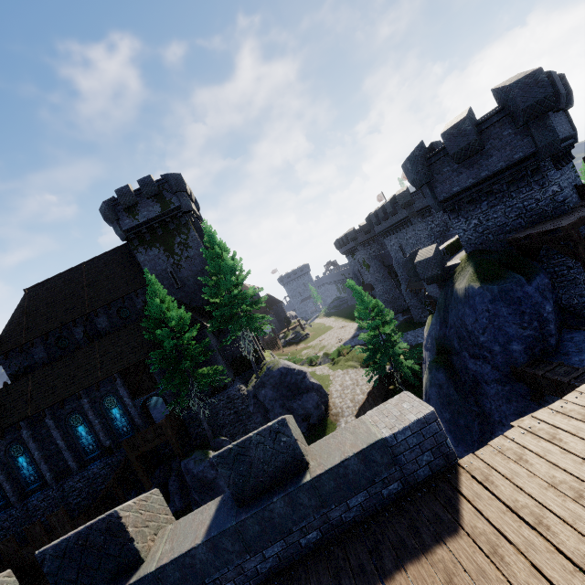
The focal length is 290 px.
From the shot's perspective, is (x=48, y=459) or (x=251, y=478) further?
(x=48, y=459)

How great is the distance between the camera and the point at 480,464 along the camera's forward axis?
15.3ft

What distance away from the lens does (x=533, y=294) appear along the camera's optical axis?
1320 centimetres

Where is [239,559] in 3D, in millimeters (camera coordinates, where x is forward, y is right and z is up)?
(4539, -816, -4149)

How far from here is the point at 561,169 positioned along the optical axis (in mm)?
14312

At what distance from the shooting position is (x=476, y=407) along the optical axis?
1536cm

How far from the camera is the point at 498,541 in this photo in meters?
3.56

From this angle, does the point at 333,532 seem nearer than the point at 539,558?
No

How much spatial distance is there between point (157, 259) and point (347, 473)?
90.6 feet

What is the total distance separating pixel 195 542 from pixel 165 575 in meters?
0.57

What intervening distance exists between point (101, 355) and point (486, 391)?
92.0 feet

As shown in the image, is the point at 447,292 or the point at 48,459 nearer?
the point at 447,292

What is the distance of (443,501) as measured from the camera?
4.38m

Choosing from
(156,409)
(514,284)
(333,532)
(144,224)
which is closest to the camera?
(333,532)

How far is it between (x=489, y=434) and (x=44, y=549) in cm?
1745

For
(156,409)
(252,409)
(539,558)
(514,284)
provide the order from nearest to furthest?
(539,558), (514,284), (252,409), (156,409)

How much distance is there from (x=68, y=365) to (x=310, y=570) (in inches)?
1124

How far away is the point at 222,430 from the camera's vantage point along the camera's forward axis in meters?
24.5

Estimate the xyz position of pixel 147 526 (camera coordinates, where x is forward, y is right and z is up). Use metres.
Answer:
(5.08, -2.52, -4.07)

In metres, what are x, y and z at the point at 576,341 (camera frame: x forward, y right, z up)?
(12.94, 12.55, -2.16)

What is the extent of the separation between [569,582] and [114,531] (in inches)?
232

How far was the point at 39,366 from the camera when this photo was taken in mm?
26531

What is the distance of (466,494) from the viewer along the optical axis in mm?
4320
